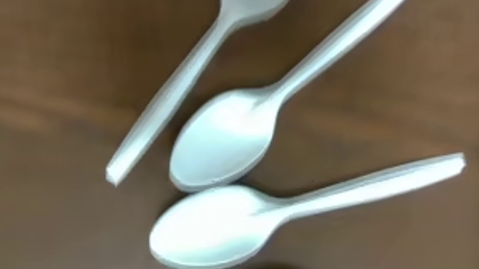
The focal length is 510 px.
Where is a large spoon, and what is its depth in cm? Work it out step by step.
Position in the image: (220, 224)
Edges: (150, 245), (462, 167)
Span in pixels = √((462 - 150)² + (245 - 167)²) = 322 px
Actual span ≈ 16.9 cm
Depth = focal length · actual span / span in pixels = 510 · 16.9 / 322 = 26.8 cm
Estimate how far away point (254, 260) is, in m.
0.260
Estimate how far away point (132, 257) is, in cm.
25.8
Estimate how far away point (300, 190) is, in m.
0.264
